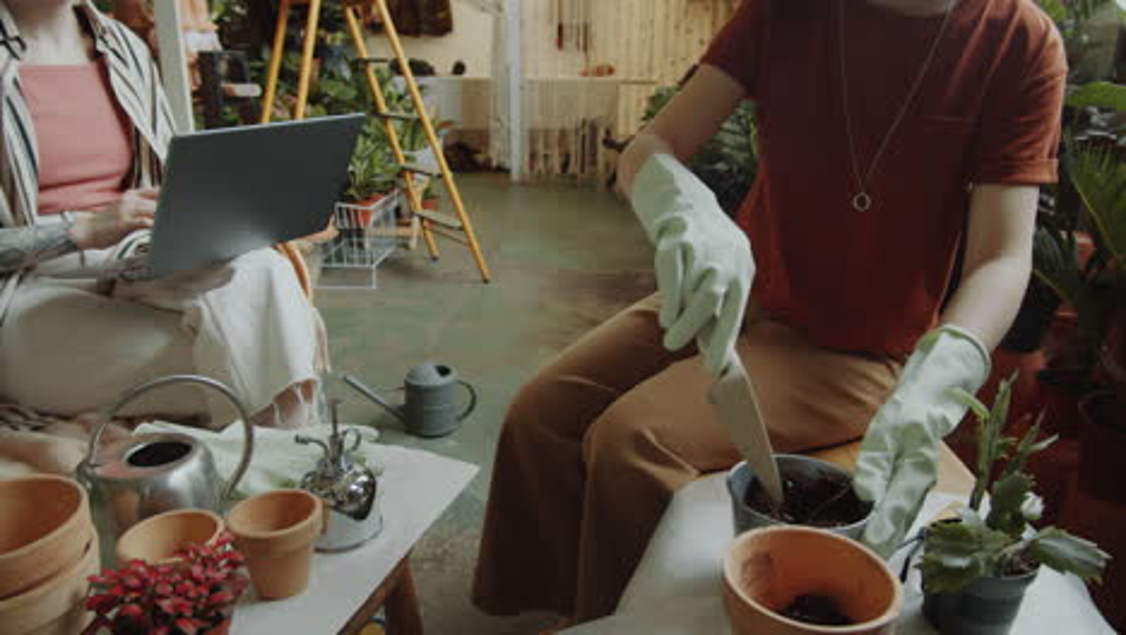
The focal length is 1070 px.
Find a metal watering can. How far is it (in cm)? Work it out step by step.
Pixel: (155, 467)
Endpoints: (90, 499), (251, 424)
Size in pixels = sqrt((251 - 90)**2 + (499 - 424)**2) = 178 px
Actual size ~ 22.4 cm
Distance = focal length * actual size / size in pixels = 1070 * 22.4 / 178 = 134.7 cm
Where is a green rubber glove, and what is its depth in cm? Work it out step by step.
Pixel: (915, 431)
Endpoints: (867, 544), (958, 330)
Size in pixels = sqrt((958 - 867)**2 + (544 - 330)**2) = 233 px
Actual size ~ 26.5 cm
Distance = focal length * actual size / size in pixels = 1070 * 26.5 / 233 = 121.7 cm
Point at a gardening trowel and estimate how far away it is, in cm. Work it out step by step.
Pixel: (747, 424)
Endpoints: (725, 366), (778, 503)
Size in pixels = sqrt((778 - 725)**2 + (503 - 366)**2) = 147 px
Actual size ~ 16.2 cm
Distance = focal length * actual size / size in pixels = 1070 * 16.2 / 147 = 117.9 cm
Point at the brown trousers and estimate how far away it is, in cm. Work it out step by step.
Pixel: (638, 450)
Endpoints: (479, 556), (893, 359)
Size in pixels = sqrt((893 - 479)**2 + (556 - 359)**2) = 458 px
Actual size ~ 66.9 cm
Distance = focal length * actual size / size in pixels = 1070 * 66.9 / 458 = 156.3 cm
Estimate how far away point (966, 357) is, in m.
1.302
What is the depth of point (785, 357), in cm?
155.5
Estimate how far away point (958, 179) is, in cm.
152.8
